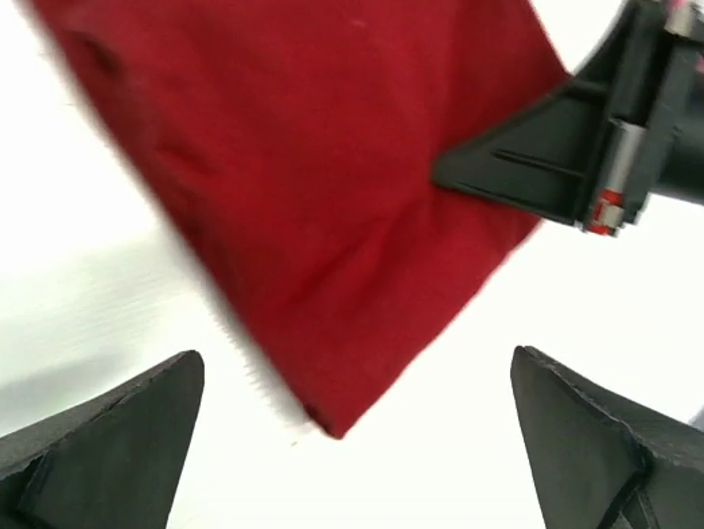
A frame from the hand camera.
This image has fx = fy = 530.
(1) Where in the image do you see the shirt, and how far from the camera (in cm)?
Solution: (311, 144), 23 centimetres
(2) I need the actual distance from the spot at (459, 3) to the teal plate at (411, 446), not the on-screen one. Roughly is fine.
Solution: I can't find the teal plate in this picture.
